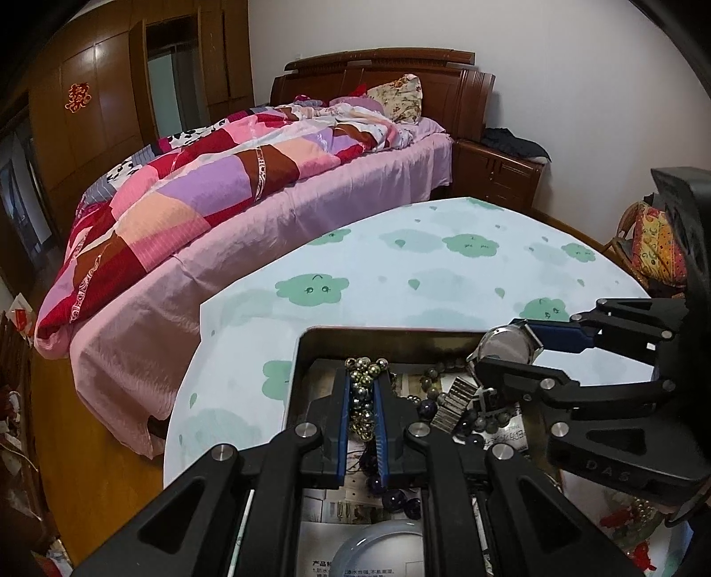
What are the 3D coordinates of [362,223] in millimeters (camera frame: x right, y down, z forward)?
(5, -101, 324)

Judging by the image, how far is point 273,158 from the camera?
0.737m

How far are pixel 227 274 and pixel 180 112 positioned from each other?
3.486 m

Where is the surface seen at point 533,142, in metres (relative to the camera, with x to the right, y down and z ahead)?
(1.077, -1.007, 1.196)

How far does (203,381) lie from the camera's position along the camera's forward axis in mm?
180

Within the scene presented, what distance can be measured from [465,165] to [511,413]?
5.017 feet

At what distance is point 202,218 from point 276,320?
1.786ft

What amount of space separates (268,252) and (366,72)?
1.685m

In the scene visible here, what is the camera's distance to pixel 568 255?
0.938 feet

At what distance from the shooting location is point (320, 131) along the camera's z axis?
93.8 cm

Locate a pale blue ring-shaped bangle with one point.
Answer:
(377, 545)

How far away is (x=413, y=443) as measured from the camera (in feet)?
0.237

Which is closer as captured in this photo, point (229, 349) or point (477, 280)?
point (229, 349)

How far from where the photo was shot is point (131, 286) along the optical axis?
1.547 ft

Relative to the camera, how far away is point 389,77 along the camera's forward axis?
1321mm

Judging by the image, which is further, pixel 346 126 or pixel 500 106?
pixel 500 106

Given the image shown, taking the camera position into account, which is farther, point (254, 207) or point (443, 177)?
point (443, 177)

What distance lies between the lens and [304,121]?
3.333 feet

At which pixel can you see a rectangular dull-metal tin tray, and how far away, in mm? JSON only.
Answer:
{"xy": [391, 332], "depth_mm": 166}
